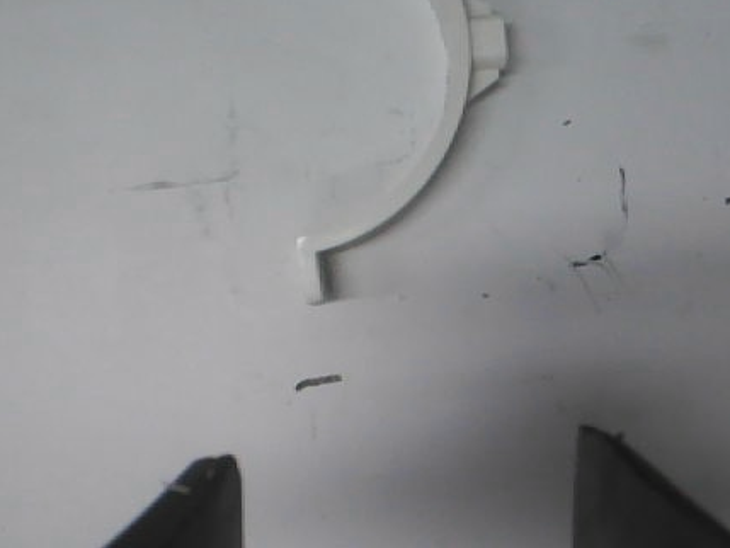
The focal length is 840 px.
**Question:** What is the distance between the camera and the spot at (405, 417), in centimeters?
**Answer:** 27.9cm

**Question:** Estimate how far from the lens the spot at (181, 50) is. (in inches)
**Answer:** 11.2in

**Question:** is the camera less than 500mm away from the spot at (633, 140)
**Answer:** Yes

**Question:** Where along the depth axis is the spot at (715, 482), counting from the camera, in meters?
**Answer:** 0.275m

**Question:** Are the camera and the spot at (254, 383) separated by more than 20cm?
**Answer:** Yes

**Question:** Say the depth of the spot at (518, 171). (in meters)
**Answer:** 0.281m

